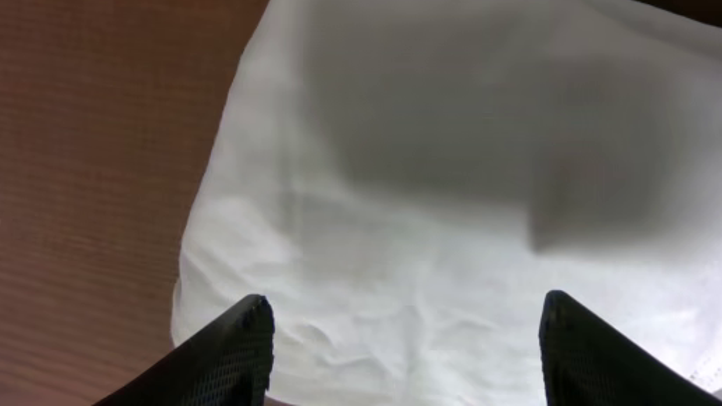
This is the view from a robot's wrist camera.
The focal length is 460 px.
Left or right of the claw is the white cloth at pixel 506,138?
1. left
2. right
2. right
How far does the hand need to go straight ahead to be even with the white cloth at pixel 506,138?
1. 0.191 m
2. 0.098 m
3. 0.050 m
3. 0.050 m
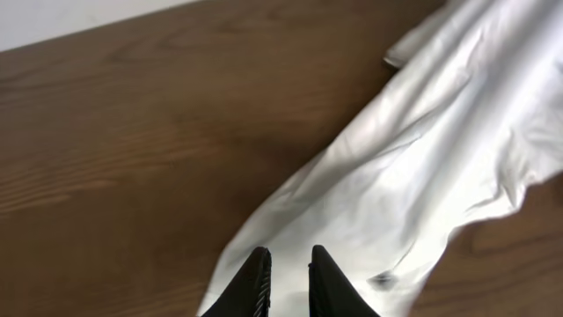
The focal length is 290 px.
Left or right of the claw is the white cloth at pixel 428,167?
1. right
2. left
1. right
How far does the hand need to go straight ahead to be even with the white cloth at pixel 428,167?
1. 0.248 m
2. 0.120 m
1. 0.248 m
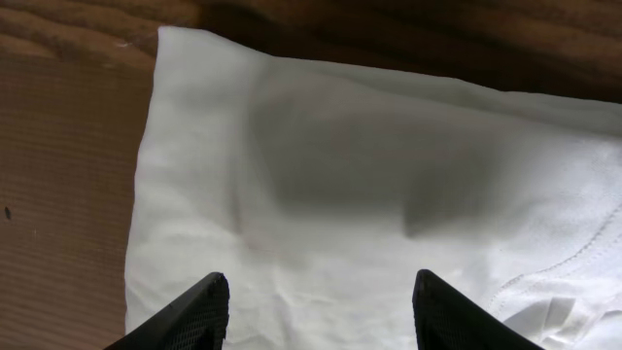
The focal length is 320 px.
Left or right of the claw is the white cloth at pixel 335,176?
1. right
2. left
1. right
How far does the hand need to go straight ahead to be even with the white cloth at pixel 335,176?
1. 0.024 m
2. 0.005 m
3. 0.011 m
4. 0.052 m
4. 0.052 m
